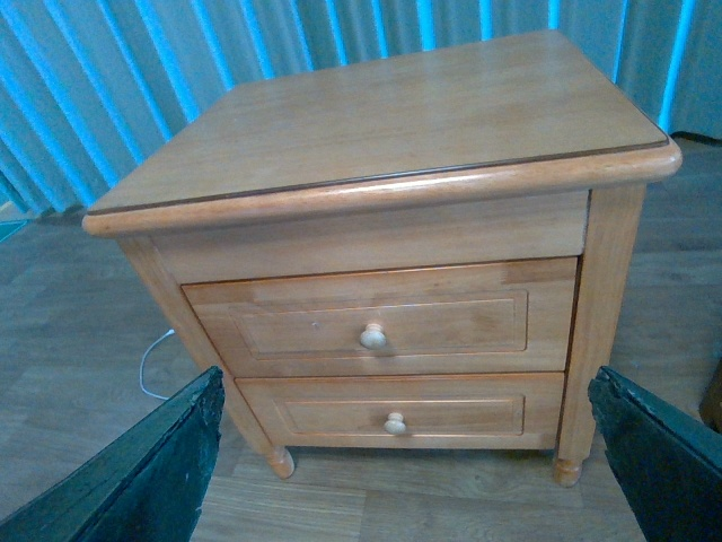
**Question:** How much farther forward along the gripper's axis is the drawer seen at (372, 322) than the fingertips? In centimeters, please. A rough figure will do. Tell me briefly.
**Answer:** The drawer seen at (372, 322): 29 cm.

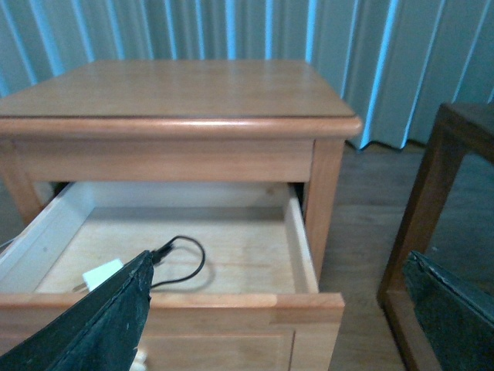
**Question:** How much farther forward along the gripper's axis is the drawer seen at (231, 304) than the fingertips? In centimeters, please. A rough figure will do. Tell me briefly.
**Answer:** The drawer seen at (231, 304): 10 cm.

